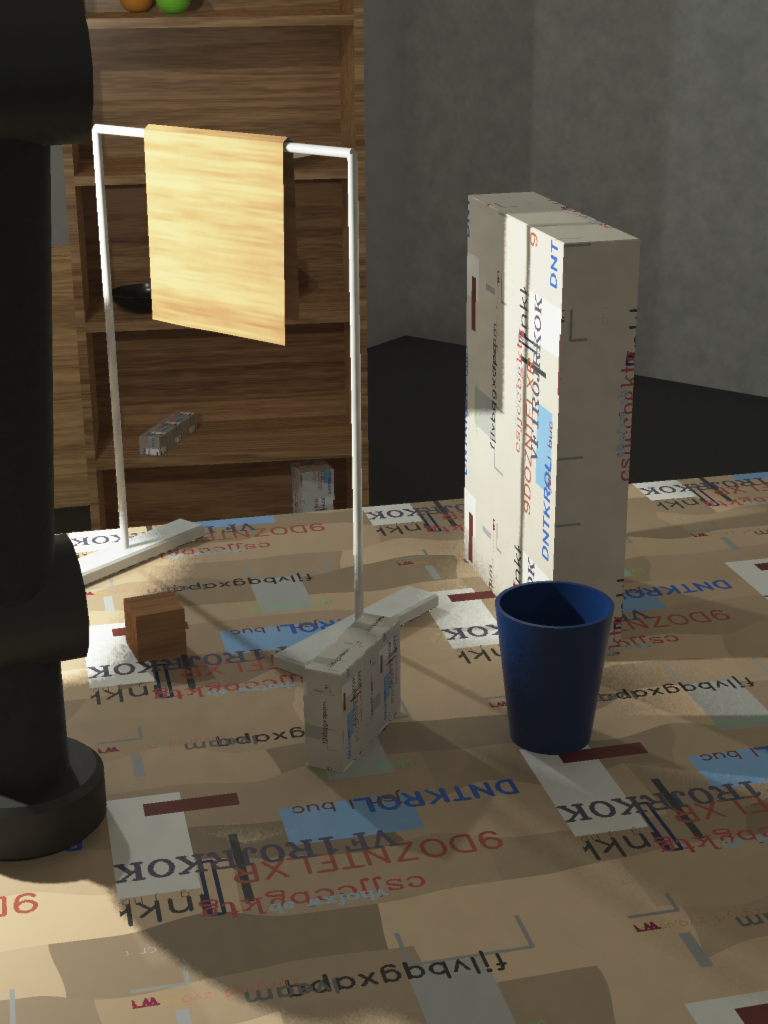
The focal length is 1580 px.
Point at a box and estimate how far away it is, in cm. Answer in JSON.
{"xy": [351, 692], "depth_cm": 98.8}
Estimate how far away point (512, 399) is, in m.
1.169
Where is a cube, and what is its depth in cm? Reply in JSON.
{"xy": [155, 626], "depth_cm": 114.4}
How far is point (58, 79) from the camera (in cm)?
68.6
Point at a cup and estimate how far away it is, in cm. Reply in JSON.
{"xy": [552, 662], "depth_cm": 98.3}
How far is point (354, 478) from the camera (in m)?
1.140
